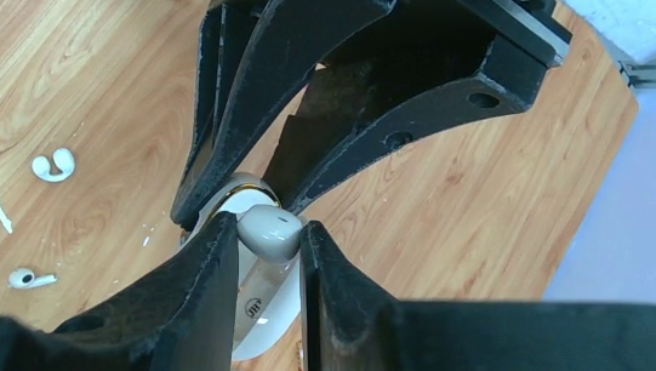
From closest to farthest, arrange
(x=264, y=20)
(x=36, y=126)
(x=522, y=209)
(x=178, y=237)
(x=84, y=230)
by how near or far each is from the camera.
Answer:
(x=264, y=20), (x=36, y=126), (x=84, y=230), (x=178, y=237), (x=522, y=209)

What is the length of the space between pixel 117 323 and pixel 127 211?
347 millimetres

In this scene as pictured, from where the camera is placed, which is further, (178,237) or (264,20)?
(178,237)

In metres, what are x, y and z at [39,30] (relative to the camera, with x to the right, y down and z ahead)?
(-0.203, -0.109, 0.346)

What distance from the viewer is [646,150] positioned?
2.425ft

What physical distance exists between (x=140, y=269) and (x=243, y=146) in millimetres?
293

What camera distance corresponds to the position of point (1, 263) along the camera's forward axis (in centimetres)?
35.5

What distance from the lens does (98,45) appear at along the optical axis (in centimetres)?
36.9

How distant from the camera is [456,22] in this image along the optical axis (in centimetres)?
12.7

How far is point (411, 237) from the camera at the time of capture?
568 millimetres

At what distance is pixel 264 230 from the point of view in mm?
133

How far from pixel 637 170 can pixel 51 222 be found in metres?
0.72

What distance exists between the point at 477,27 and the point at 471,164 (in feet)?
1.62

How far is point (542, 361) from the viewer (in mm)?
33

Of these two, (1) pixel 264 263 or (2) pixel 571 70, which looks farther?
(2) pixel 571 70

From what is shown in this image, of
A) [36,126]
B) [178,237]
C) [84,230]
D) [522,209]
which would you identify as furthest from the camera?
[522,209]

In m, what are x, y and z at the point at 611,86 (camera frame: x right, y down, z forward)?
(0.385, -0.135, 0.731)

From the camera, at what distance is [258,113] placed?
15.0 cm

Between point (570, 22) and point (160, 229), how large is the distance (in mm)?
558

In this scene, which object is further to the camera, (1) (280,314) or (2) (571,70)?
(2) (571,70)

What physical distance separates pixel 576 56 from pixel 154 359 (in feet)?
2.39

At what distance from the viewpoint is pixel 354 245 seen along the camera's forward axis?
527mm

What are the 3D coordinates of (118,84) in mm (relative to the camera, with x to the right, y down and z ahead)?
(-159, -77, 381)
